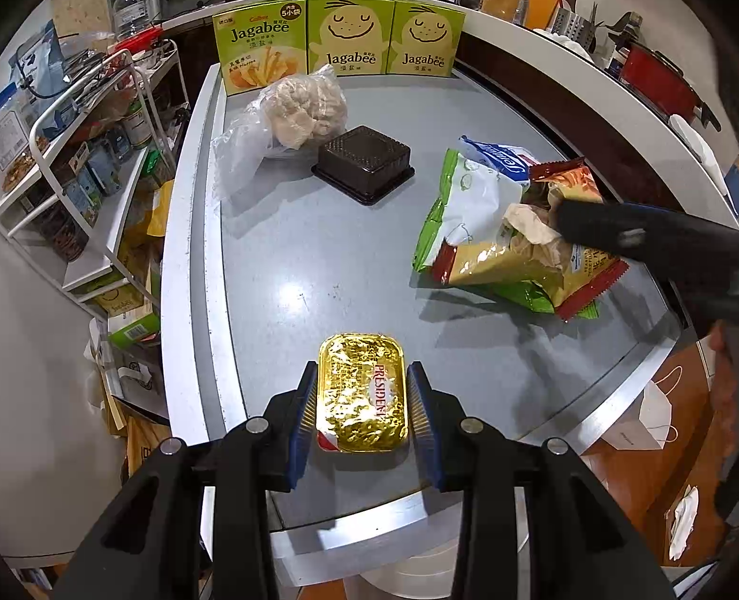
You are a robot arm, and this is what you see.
Query: What is the depth value of the grey counter at pixel (289, 258)?
[A] 30.6 centimeters
[B] 7.7 centimeters
[C] 15.4 centimeters
[D] 3.9 centimeters
Result: C
Query: Depth to the gold foil butter tub at pixel (362, 392), please.
[A] 10.7 centimeters
[B] 23.2 centimeters
[C] 2.3 centimeters
[D] 4.9 centimeters
Result: A
Query: Estimate the depth separation of the black plastic tray at pixel (364, 163) relative to the spot at pixel (358, 500).
[A] 3.2 centimeters
[B] 6.3 centimeters
Result: B
Query: The spot at pixel (461, 374) is less than 7.7 centimeters from camera, true?
[A] Yes
[B] No
Result: B
Query: Find the distance between the spot at pixel (423, 439) and the camera.
[A] 13.8 centimeters
[B] 8.4 centimeters
Result: B
Query: The spot at pixel (262, 318) closer than 20 centimeters to the lens?
[A] No
[B] Yes
Result: B
Query: Which has the larger distance to the camera, the spot at pixel (177, 368) or the spot at pixel (607, 324)?
[A] the spot at pixel (607, 324)
[B] the spot at pixel (177, 368)
Result: A
